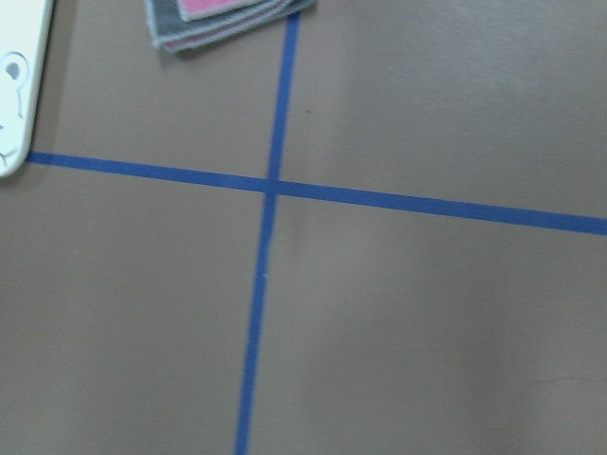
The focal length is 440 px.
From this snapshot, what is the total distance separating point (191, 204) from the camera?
0.337 meters

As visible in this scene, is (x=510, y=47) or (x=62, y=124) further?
(x=62, y=124)

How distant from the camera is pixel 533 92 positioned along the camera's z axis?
0.279 meters

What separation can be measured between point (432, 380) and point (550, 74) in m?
0.211

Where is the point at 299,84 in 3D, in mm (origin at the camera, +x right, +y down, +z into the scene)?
(-3, -103, 319)

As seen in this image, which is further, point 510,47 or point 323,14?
point 323,14

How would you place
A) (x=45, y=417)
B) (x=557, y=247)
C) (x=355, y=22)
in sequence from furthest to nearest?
(x=45, y=417), (x=355, y=22), (x=557, y=247)

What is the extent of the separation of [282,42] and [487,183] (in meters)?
0.177

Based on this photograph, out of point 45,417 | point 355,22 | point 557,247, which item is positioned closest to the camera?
point 557,247

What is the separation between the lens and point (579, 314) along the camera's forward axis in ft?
0.876

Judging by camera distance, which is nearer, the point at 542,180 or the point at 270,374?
the point at 542,180

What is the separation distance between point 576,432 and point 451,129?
0.203m

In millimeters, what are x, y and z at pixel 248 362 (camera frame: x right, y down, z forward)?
(-40, 100, 319)

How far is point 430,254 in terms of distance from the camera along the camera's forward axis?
0.953 ft

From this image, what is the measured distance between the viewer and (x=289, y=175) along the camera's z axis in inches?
12.50

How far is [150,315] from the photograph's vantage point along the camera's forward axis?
1.123ft

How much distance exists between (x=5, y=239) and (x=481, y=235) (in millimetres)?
387

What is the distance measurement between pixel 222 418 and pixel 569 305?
24.8 centimetres

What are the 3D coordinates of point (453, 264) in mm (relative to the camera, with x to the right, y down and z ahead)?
(98, 26, 286)

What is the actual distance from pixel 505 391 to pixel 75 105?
0.391m

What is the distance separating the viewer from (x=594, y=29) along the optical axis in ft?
0.892

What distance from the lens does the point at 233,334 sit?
0.323 meters

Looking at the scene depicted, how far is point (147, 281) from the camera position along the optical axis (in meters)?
0.344
